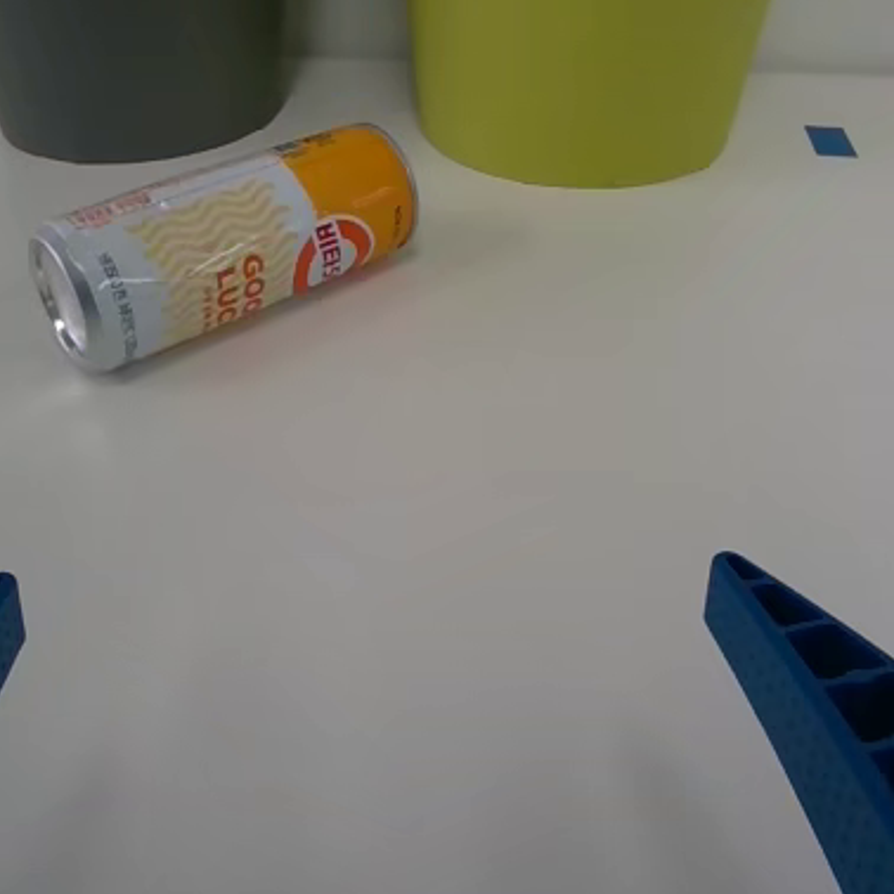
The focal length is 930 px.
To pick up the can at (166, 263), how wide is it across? approx. 5.1cm
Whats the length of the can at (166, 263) approx. 14.0cm
